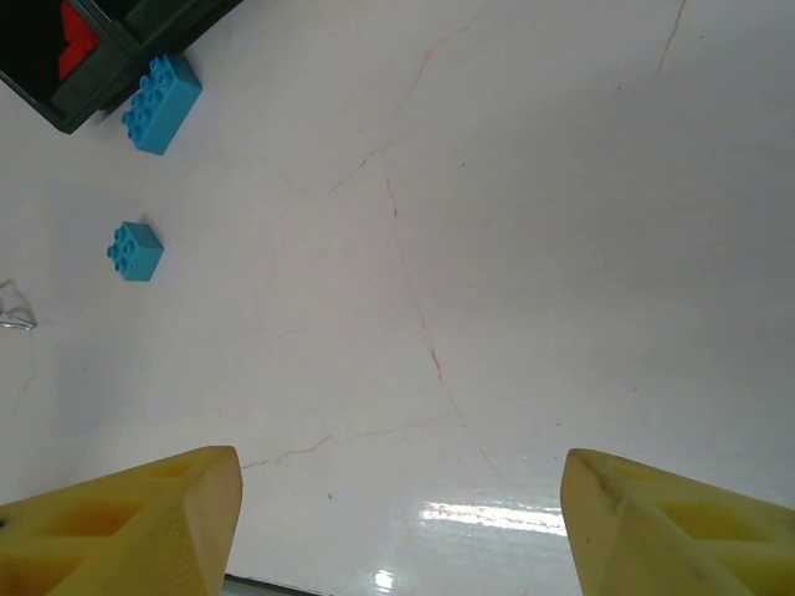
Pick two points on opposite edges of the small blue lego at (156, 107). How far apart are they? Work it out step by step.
True span ~ 6.9 cm
Endpoints: (135, 144), (186, 60)
Apparent span = sqrt((186 - 135)**2 + (144 - 60)**2) = 98 px
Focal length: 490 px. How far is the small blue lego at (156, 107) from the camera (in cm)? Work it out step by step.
Depth = focal length * true span / apparent span = 490 * 6.9 / 98 = 34.5 cm
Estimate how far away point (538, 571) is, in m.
0.20
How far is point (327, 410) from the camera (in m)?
0.26
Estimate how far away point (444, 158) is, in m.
0.23
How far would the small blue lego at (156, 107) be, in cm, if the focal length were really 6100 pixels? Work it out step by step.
Depth = focal length * true span / apparent span = 6100 * 6.9 / 98 = 429.5 cm
